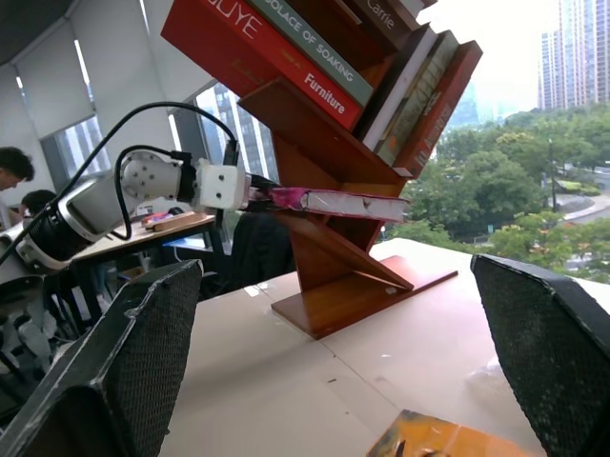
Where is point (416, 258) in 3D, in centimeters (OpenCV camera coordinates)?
(21.9, 5.4, 70.7)

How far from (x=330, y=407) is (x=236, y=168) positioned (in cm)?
26.9

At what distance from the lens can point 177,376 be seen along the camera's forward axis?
0.081m

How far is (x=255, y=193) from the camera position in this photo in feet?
1.438

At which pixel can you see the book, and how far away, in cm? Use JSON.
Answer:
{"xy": [338, 202], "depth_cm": 44.5}

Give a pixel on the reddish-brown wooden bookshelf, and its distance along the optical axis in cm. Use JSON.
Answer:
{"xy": [343, 287], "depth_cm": 65.5}

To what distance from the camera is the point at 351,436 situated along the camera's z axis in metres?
0.336

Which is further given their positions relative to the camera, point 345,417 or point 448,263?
point 448,263

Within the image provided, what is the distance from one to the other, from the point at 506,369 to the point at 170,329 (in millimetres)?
75

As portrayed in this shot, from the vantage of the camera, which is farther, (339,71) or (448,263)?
(448,263)

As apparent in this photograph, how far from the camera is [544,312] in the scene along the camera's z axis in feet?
0.232

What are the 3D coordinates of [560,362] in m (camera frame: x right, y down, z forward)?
(0.047, 0.024, 0.067)

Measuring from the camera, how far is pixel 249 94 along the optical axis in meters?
0.533

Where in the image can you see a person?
[14,175]

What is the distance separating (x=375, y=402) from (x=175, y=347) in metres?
0.340

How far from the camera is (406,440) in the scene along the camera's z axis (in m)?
0.285

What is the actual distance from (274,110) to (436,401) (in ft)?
1.364

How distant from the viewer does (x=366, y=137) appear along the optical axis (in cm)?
51.7

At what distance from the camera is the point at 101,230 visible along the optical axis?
0.437 m

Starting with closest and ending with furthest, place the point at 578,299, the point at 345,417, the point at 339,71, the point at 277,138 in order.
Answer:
the point at 578,299, the point at 345,417, the point at 339,71, the point at 277,138
